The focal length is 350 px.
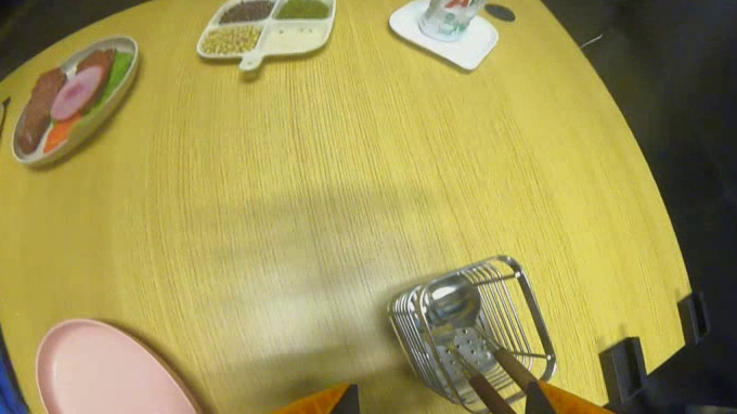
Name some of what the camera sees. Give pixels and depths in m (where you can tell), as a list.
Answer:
- pink plate (114, 392)
- wire cutlery holder (476, 330)
- wooden table (293, 197): 0.321 m

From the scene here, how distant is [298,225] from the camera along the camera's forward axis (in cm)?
31.0

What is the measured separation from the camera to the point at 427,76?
41.6 cm

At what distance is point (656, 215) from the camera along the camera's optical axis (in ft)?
1.28

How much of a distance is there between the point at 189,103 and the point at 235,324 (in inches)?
10.75

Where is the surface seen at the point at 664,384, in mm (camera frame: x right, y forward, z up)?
(939, 710, -647)

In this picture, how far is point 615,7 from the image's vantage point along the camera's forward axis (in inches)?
22.94

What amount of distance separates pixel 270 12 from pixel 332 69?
6.11 inches

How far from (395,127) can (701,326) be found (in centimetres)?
52.6

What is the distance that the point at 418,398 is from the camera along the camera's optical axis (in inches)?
10.16

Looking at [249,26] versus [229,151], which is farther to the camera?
[249,26]

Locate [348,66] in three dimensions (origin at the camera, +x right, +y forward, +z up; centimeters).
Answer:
(-3.3, 40.1, 19.4)

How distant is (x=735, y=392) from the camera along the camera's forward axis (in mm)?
424

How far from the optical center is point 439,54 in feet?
1.39

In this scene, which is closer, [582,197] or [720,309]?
[582,197]

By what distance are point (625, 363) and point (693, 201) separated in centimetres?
58.0

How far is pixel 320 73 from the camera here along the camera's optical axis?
0.39 metres

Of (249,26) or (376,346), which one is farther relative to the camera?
(249,26)
